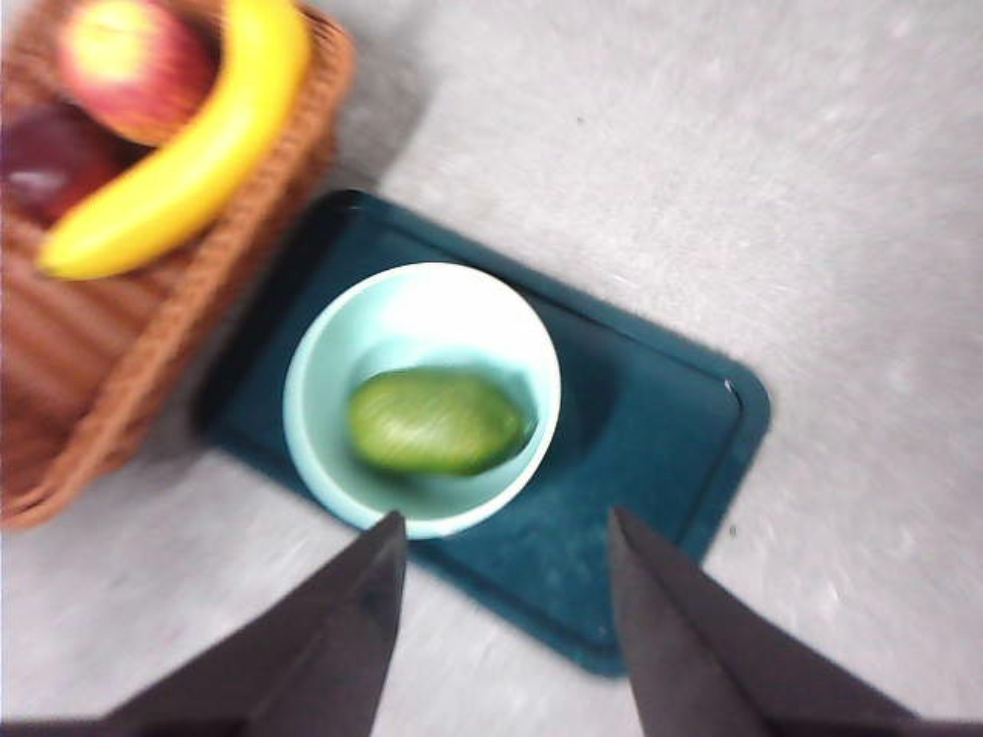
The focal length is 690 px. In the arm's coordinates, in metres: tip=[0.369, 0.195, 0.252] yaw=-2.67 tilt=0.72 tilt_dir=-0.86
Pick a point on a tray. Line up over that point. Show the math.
Tray: pixel (664, 418)
Going straight down, the gripper lands at: (595, 574)
Gap right in the picture ≈ 0.037 m
Gap up in the picture ≈ 0.072 m
Picture right, in the arm's axes = (cos(yaw), sin(yaw)) = (cos(-2.67), sin(-2.67)) = (-0.891, -0.454)
Picture up, in the arm's axes = (-sin(yaw), cos(yaw)) = (0.454, -0.891)
Move = gap right × picture right + gap up × picture up = 0.037 × (-0.891, -0.454) + 0.072 × (0.454, -0.891) = (0.000, -0.081) m
New position = tip + move = (0.369, 0.195) + (0.000, -0.081) = (0.369, 0.114) m
Distance to move = √(0.000² + (-0.081)²) = 0.081 m
Already lined up (within 0.02 m)? 0.081 ≥ 0.02, so no
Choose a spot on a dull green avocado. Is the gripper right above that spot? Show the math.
Dull green avocado: pixel (418, 421)
Going straight down, the gripper lands at: (595, 574)
Gap right in the picture ≈ -0.070 m
Gap up in the picture ≈ 0.061 m
Picture right, in the arm's axes = (cos(yaw), sin(yaw)) = (cos(-2.67), sin(-2.67)) = (-0.891, -0.454)
Picture up, in the arm's axes = (-sin(yaw), cos(yaw)) = (0.454, -0.891)
Move = gap right × picture right + gap up × picture up = -0.070 × (-0.891, -0.454) + 0.061 × (0.454, -0.891) = (0.090, -0.023) m
New position = tip + move = (0.369, 0.195) + (0.090, -0.023) = (0.459, 0.172) m
Distance to move = √(0.090² + (-0.023)²) = 0.093 m
Lined up (within 0.02 m)? 0.093 ≥ 0.02, so no
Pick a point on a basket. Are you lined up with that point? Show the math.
Basket: pixel (97, 352)
Going straight down, the gripper lands at: (595, 574)
Gap right in the picture ≈ -0.270 m
Gap up in the picture ≈ 0.118 m
Picture right, in the arm's axes = (cos(yaw), sin(yaw)) = (cos(-2.67), sin(-2.67)) = (-0.891, -0.454)
Picture up, in the arm's axes = (-sin(yaw), cos(yaw)) = (0.454, -0.891)
Move = gap right × picture right + gap up × picture up = -0.270 × (-0.891, -0.454) + 0.118 × (0.454, -0.891) = (0.294, 0.017) m
New position = tip + move = (0.369, 0.195) + (0.294, 0.017) = (0.663, 0.212) m
Distance to move = √(0.294² + 0.017²) = 0.294 m
Lined up (within 0.02 m)? 0.294 ≥ 0.02, so no
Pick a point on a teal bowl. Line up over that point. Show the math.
Teal bowl: pixel (410, 315)
Going straight down, the gripper lands at: (595, 574)
Gap right in the picture ≈ -0.083 m
Gap up in the picture ≈ 0.120 m
Picture right, in the arm's axes = (cos(yaw), sin(yaw)) = (cos(-2.67), sin(-2.67)) = (-0.891, -0.454)
Picture up, in the arm's axes = (-sin(yaw), cos(yaw)) = (0.454, -0.891)
Move = gap right × picture right + gap up × picture up = -0.083 × (-0.891, -0.454) + 0.120 × (0.454, -0.891) = (0.128, -0.069) m
New position = tip + move = (0.369, 0.195) + (0.128, -0.069) = (0.497, 0.126) m
Distance to move = √(0.128² + (-0.069)²) = 0.145 m
Already lined up (within 0.02 m)? 0.145 ≥ 0.02, so no
